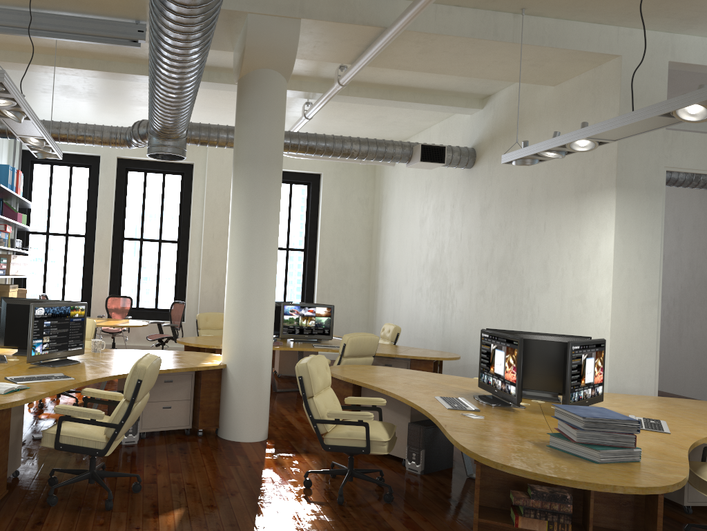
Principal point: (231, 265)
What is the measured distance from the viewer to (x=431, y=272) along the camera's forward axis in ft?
33.9

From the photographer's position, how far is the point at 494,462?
316cm

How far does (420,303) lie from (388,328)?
3.68ft

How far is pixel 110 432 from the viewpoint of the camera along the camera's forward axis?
411 centimetres

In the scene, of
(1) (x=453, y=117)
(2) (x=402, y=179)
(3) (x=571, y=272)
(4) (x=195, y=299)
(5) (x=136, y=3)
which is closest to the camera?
(5) (x=136, y=3)

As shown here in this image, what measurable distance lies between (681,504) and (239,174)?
4583 mm

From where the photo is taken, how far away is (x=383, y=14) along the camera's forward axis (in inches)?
236

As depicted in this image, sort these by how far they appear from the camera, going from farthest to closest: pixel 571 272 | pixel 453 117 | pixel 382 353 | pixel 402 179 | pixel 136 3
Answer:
1. pixel 402 179
2. pixel 453 117
3. pixel 382 353
4. pixel 571 272
5. pixel 136 3

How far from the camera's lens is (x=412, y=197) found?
1124 centimetres

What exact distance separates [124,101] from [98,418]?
7.26 metres

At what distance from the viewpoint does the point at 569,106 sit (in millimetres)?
7110

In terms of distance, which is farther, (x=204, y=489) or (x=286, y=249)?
(x=286, y=249)

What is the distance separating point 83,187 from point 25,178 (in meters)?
6.14

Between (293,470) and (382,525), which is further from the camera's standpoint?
(293,470)

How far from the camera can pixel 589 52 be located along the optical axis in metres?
6.31

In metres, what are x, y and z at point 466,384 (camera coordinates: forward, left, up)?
(5.71, -2.19, -1.11)

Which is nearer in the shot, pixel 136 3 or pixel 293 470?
pixel 293 470

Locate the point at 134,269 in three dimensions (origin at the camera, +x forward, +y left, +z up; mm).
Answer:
(19152, 3031, -119)

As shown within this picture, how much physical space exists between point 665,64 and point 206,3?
5.33 m

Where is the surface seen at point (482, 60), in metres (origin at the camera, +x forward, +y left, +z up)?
(6.70, -2.75, 2.24)

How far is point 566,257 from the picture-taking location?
7.00 metres

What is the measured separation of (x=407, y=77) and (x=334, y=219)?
5068 mm

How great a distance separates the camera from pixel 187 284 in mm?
12626
